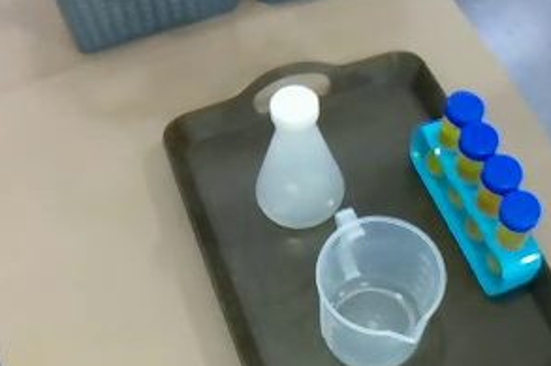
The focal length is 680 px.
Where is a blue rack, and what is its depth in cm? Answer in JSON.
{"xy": [501, 271], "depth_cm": 57.7}
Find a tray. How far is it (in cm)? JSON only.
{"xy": [493, 351], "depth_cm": 59.7}
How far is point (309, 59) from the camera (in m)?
0.740
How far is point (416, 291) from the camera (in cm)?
55.7
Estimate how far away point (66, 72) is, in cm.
72.4
